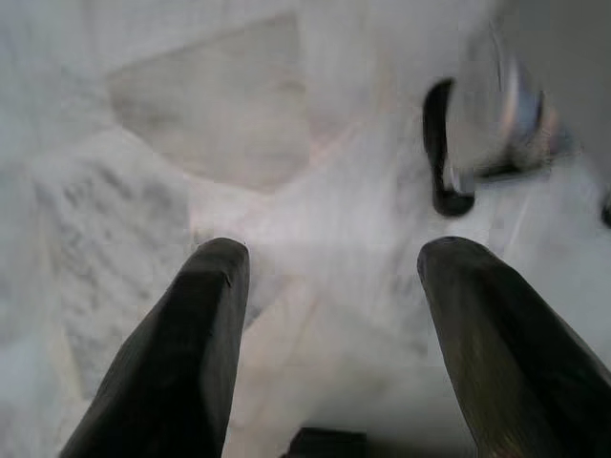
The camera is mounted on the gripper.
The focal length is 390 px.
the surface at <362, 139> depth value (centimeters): 57.8
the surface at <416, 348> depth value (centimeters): 63.9
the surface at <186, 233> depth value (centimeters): 66.1
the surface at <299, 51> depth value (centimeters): 56.9
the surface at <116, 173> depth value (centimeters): 66.3
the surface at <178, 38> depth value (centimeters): 59.6
